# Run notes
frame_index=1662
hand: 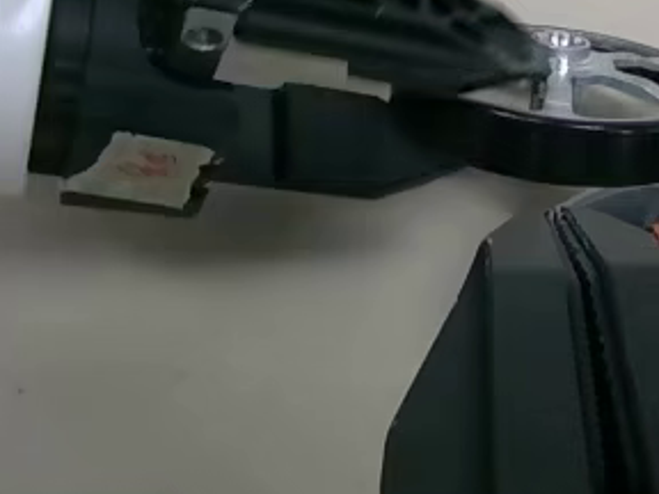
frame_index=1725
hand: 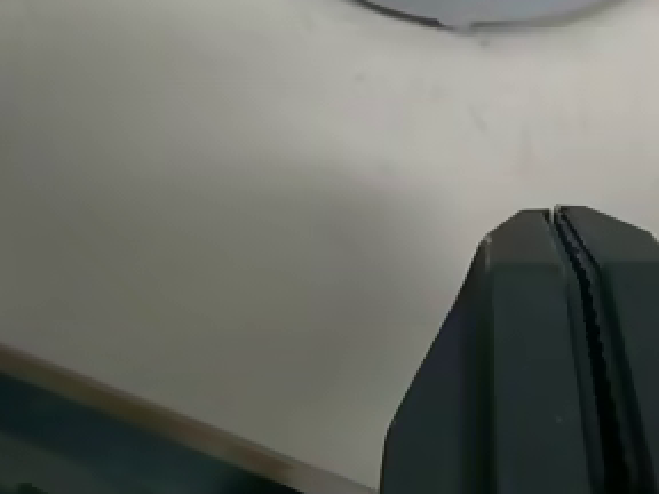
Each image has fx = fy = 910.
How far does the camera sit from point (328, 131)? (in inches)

Approximately 6.3 inches.

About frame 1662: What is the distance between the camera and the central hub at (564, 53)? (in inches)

Approximately 8.0 inches.

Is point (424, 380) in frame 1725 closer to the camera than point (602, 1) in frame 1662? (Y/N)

Y.

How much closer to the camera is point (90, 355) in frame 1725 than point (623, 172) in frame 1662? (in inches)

1.3 inches.

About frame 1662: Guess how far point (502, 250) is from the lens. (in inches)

Approximately 3.2 inches.

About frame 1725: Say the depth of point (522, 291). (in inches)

Approximately 2.9 inches.

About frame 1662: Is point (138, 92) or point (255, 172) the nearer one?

Point (138, 92).

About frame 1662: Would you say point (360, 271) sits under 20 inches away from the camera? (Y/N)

Y.

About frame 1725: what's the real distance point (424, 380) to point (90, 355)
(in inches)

Approximately 3.4 inches.

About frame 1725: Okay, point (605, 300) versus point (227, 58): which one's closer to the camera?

Point (605, 300).

